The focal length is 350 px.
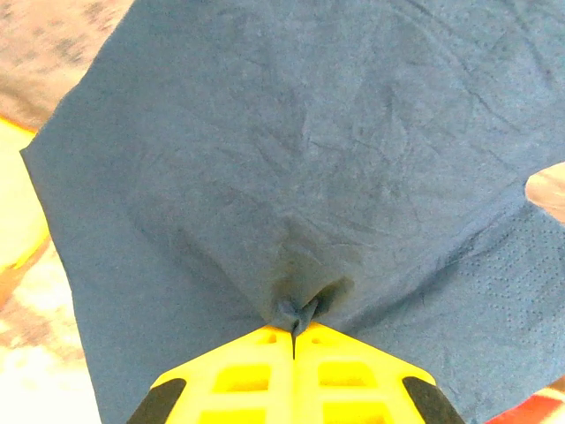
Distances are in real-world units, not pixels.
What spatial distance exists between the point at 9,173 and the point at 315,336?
0.469m

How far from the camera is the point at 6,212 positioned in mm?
388

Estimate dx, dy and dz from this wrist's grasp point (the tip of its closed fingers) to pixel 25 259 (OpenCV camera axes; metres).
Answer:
(-0.301, 0.018, 0.299)

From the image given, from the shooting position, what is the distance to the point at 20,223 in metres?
0.388

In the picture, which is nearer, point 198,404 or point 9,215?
point 198,404

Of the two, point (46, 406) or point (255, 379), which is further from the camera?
point (46, 406)

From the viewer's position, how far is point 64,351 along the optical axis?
393 millimetres

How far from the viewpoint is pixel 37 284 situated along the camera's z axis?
1.351 feet

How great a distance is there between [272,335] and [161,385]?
2.8 cm

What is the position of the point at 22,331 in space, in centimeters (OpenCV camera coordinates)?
(-30.3, 13.6, 39.2)

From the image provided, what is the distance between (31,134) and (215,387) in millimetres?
493

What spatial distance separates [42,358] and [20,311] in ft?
0.201

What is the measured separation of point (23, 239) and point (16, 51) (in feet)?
0.975

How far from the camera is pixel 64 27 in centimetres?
45.8

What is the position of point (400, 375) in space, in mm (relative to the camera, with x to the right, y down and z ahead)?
(21, 30, 63)

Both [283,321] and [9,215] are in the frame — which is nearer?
[283,321]

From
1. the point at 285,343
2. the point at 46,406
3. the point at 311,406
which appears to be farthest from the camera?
the point at 46,406

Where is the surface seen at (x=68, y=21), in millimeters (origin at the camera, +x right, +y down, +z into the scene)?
(-287, -250, 449)

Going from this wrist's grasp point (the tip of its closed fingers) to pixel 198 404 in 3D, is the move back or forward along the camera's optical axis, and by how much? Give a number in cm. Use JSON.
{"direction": "back", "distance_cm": 3.6}

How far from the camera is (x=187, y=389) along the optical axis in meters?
0.060

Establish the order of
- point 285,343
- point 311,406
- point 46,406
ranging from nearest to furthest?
point 311,406, point 285,343, point 46,406

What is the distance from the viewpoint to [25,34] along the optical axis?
0.466 metres

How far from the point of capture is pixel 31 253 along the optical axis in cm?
39.6

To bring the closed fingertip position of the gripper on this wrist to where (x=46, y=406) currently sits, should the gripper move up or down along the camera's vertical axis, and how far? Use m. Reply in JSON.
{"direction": "down", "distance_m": 0.176}

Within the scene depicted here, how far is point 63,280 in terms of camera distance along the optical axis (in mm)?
419

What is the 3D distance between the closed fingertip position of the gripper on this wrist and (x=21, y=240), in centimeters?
41.8
